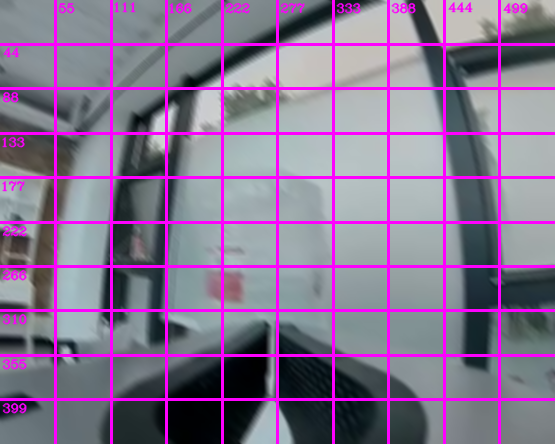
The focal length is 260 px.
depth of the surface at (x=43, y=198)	244cm.
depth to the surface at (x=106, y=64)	198cm.
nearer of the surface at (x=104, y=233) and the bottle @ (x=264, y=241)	The bottle @ (x=264, y=241).
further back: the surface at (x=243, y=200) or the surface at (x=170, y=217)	The surface at (x=170, y=217).
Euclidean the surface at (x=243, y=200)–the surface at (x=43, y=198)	330cm.
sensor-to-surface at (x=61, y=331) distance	206cm.
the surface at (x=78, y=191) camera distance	225cm.
